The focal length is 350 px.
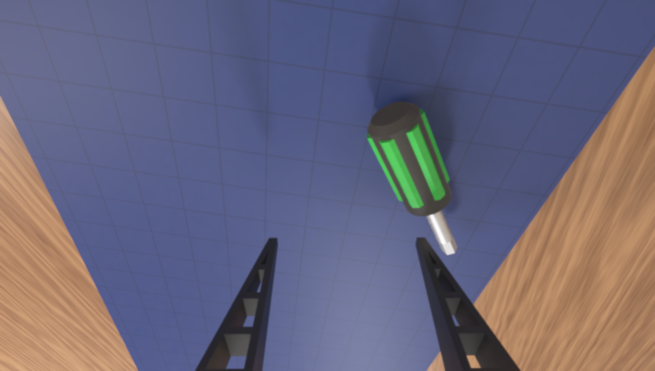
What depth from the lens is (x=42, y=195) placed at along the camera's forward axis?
0.205m

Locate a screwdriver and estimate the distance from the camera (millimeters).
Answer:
[413,165], 142 millimeters

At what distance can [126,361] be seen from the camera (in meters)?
0.342

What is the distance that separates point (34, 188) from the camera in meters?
0.202

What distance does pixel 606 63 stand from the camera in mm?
133

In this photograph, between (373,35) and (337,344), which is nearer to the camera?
(373,35)

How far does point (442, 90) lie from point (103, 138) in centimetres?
16.0

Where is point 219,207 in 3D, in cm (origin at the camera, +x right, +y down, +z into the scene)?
(-6.0, 1.2, 19.7)

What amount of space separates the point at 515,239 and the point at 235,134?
15.9cm

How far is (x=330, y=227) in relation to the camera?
200 millimetres

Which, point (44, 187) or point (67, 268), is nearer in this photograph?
point (44, 187)

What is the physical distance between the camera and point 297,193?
18.6 cm

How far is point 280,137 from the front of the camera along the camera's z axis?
165mm

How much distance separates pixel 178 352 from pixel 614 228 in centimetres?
33.8

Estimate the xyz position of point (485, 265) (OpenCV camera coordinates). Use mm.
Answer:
(94, 48, 211)

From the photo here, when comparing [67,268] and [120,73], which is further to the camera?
[67,268]

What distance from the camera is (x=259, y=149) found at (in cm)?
17.0
